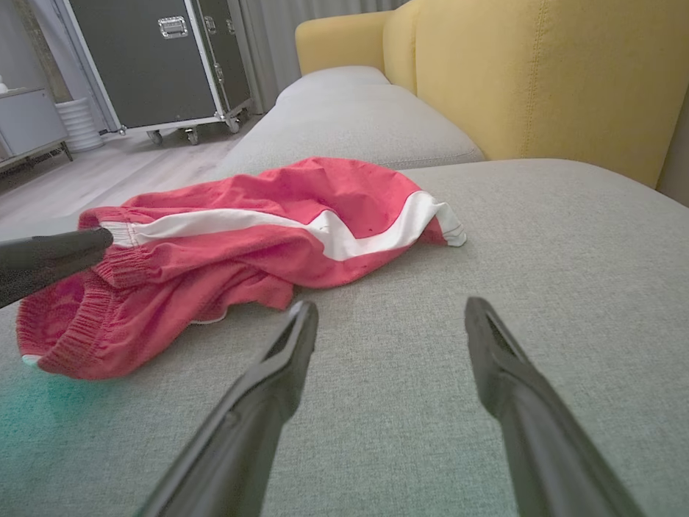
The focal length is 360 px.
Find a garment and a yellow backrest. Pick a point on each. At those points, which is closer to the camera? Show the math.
Garment: at (236, 238), depth ≈ 22.8 cm
Yellow backrest: at (550, 67), depth ≈ 57.8 cm
Compare the depths: 22.8 < 57.8
Answer: garment
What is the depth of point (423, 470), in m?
0.164
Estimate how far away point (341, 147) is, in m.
0.708
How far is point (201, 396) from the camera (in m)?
0.199
